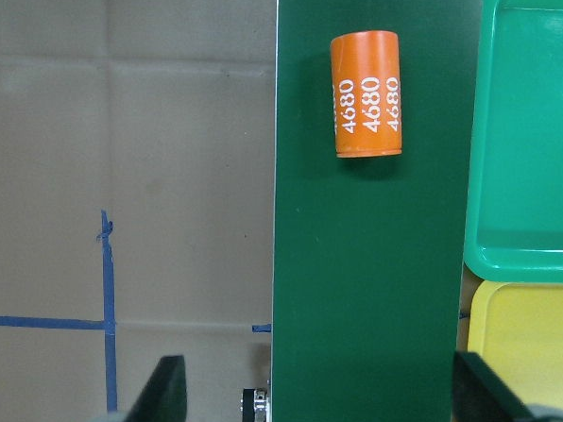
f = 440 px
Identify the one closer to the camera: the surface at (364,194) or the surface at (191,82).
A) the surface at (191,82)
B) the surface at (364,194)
B
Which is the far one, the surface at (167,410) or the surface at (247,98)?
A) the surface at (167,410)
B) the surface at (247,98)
B
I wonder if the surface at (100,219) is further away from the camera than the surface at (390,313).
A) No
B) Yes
B
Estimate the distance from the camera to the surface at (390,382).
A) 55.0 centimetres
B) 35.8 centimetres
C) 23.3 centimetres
B
